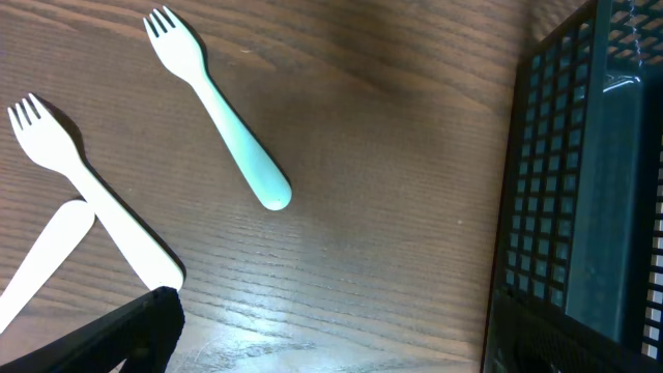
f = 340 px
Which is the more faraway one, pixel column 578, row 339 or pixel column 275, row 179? Pixel column 275, row 179, by depth.
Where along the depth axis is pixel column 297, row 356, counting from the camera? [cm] 23.0 cm from the camera.
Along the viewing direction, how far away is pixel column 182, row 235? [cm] Its depth is about 22.5 cm.
